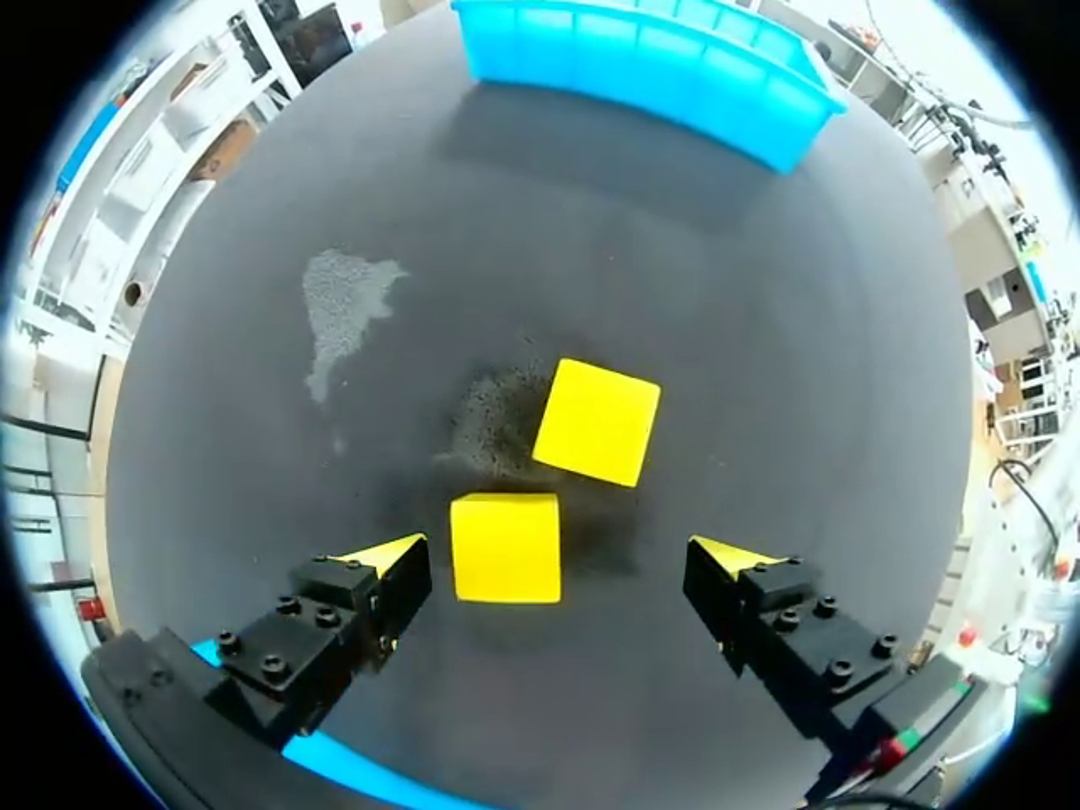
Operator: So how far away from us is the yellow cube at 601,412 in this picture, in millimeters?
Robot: 97 mm.
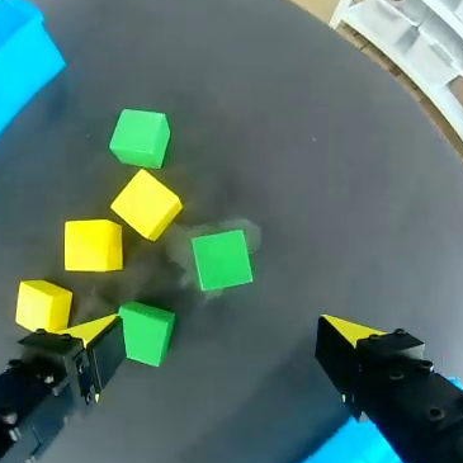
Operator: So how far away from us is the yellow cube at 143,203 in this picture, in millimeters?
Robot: 145 mm.
